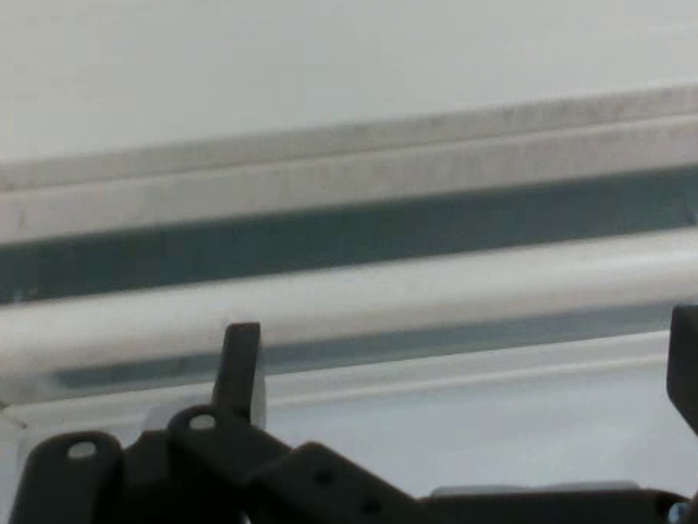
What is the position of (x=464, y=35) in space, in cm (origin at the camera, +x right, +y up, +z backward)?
(3.7, 7.3, -29.9)

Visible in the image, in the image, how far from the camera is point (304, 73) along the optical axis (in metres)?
0.294

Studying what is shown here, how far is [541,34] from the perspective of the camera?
29.8cm

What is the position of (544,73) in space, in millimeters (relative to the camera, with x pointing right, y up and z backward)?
(62, 60, -293)

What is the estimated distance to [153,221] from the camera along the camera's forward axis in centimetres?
31.5

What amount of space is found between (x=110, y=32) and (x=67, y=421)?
0.975 ft

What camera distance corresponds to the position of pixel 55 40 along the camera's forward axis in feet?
0.981

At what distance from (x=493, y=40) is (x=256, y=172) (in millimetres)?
87

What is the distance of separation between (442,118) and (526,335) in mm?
278

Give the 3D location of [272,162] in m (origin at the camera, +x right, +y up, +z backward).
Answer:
(-0.025, 0.033, -0.299)

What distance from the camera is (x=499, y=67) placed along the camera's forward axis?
0.294 metres

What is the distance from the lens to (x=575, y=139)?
305 mm

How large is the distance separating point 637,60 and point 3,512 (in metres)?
0.441

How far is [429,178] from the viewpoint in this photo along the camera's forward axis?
313 millimetres

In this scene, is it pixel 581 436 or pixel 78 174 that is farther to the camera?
pixel 581 436

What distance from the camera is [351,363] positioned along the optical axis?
1.792ft

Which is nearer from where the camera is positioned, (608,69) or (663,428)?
(608,69)

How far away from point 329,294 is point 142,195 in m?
0.072

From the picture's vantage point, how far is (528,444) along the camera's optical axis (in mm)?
556

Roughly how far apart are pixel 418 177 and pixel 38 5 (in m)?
0.140

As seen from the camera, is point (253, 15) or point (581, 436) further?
point (581, 436)
